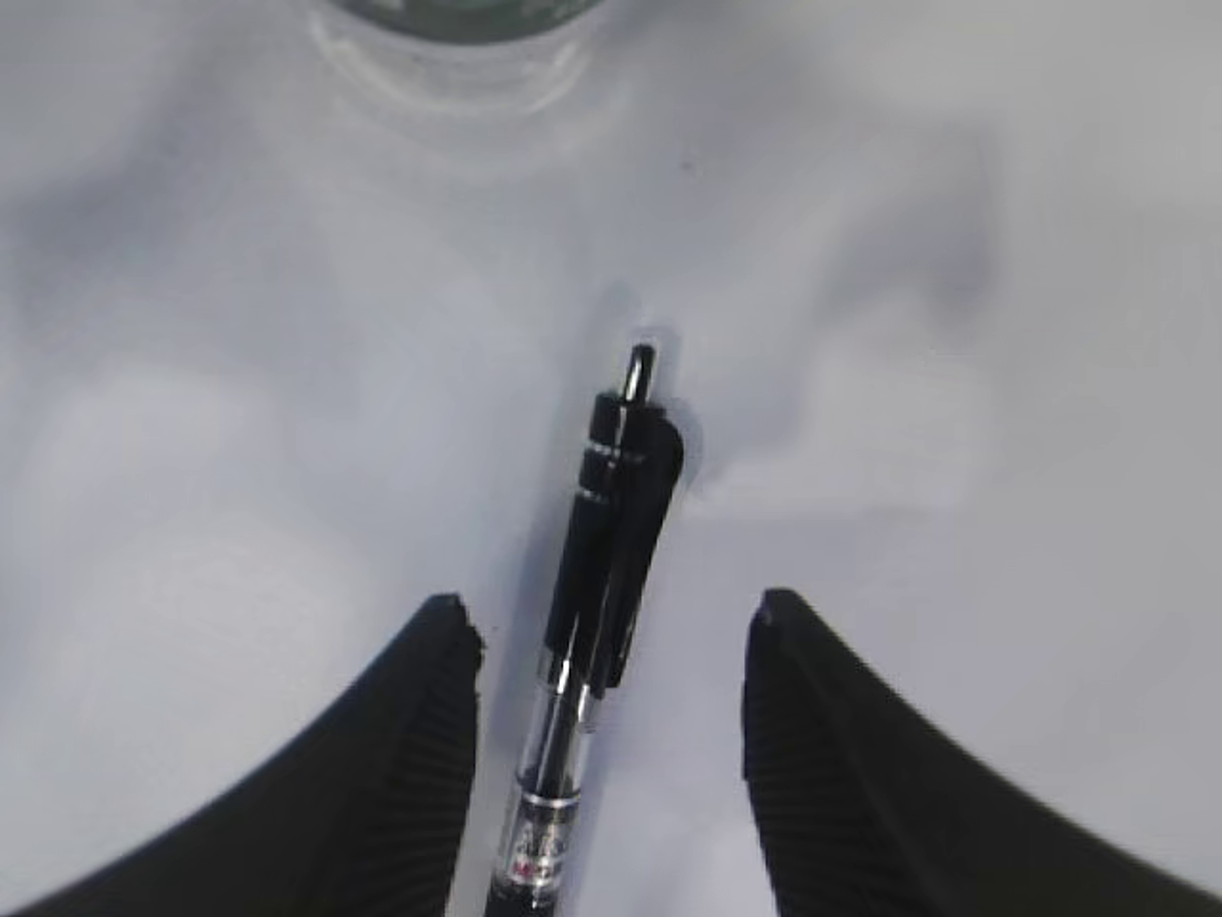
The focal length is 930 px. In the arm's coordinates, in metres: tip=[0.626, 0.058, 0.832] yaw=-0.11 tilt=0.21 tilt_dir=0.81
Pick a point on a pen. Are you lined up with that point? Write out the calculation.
Pen: at (596, 633)
Where the gripper would land: (576, 526)
Error right in the image ≈ 0.003 m
Error up in the image ≈ -0.018 m
Image right, in the arm's axes = (cos(yaw), sin(yaw)) = (cos(-0.11), sin(-0.11)) = (0.994, -0.110)
Image up, in the arm's axes = (-sin(yaw), cos(yaw)) = (0.110, 0.994)
Move = error right · image right + error up · image up = 0.003 · (0.994, -0.110) + (-0.018) · (0.110, 0.994) = (0.001, -0.018) m
Target = tip + move = (0.626, 0.058) + (0.001, -0.018) = (0.627, 0.040) m
Length of the move = √(0.001² + (-0.018)²) = 0.018 m
Lined up (within 0.02 m)? 0.018 < 0.02, so yes
